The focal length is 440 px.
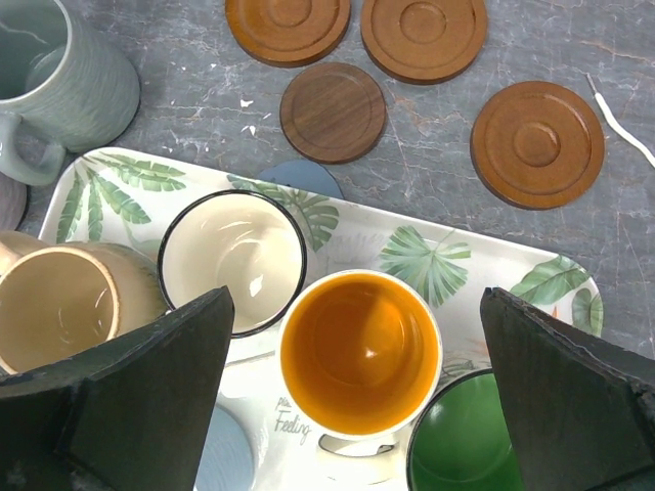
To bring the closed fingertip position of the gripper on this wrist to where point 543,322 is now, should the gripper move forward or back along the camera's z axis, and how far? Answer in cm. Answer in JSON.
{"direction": "back", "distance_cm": 4.6}

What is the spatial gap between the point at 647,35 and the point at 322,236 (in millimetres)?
336

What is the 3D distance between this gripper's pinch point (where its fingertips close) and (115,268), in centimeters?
19.5

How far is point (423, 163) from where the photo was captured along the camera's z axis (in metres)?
0.37

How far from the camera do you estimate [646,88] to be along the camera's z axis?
36.1 centimetres

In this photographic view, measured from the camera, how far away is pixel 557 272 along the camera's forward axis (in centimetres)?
34.3

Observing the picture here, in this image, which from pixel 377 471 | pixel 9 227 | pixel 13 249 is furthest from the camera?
pixel 9 227

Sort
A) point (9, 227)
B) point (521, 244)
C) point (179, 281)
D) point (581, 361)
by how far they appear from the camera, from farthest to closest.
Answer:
point (9, 227), point (521, 244), point (179, 281), point (581, 361)

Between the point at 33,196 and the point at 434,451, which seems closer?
the point at 434,451

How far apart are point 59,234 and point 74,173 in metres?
0.05

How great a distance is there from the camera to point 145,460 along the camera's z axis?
9.3 cm

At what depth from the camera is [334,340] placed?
34.1cm

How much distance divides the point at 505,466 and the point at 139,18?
48.0 cm

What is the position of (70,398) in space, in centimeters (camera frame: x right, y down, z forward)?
(-3.9, 2.3, 7.0)

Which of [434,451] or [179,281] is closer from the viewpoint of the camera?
[179,281]

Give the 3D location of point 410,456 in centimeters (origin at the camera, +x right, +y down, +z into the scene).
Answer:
(4.4, 11.1, 22.9)

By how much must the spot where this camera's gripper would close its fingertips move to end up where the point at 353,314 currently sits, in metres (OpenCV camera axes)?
(0.011, 0.036, 0.193)

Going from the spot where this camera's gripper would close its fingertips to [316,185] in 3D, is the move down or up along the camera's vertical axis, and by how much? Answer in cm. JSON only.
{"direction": "up", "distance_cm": 6.7}

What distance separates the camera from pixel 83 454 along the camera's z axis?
7.2 cm

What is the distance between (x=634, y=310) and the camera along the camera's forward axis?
1.112 feet

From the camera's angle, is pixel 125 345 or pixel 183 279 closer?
pixel 125 345

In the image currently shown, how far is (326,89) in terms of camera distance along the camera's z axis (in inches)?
14.91

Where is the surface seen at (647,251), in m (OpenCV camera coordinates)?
(0.264, 0.005, 0.344)

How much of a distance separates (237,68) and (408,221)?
8.00 inches

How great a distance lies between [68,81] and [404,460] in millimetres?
332

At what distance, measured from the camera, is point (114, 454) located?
0.266 ft

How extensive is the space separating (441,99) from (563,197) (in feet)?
0.43
